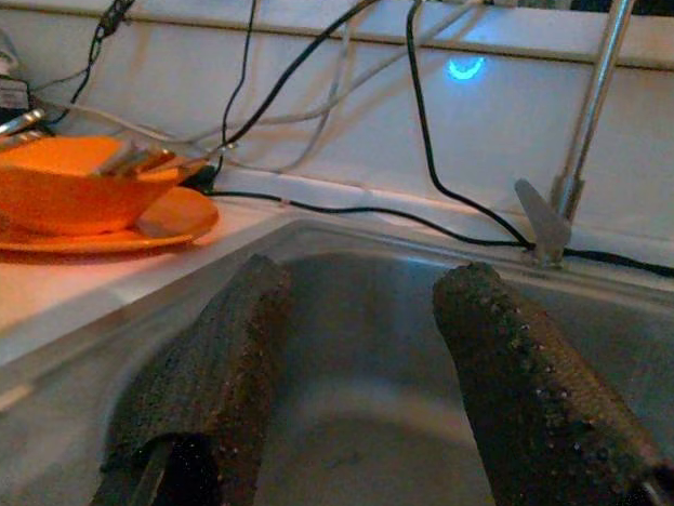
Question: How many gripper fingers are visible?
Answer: Two gripper fingers are visible.

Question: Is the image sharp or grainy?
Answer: The image is grainy and somewhat soft.

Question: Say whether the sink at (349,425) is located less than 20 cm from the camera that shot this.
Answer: No.

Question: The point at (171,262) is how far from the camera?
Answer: Approx. 32.1 cm.

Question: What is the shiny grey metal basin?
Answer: A sink.

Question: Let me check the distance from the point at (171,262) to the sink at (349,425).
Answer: Approx. 23.0 cm.

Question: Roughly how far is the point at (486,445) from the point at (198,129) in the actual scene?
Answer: Approx. 54.0 cm.

